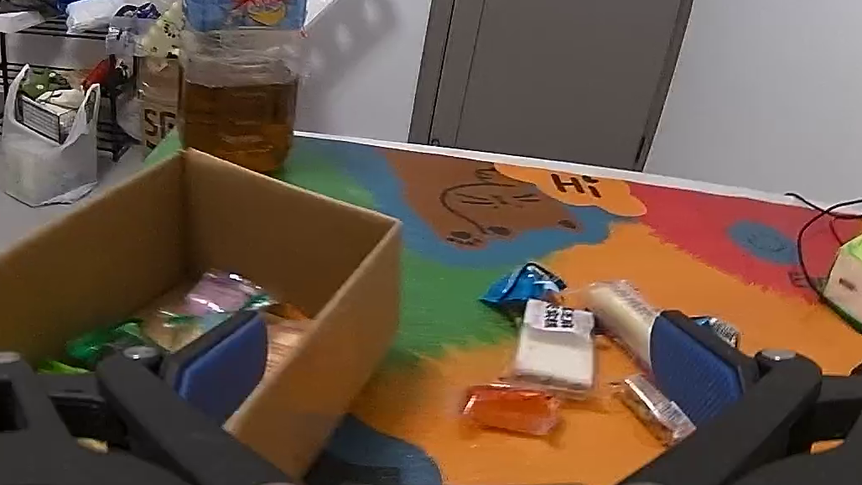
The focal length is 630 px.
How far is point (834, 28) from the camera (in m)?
1.26
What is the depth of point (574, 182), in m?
0.67
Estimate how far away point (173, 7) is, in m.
1.55
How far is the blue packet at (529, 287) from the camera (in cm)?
45.1
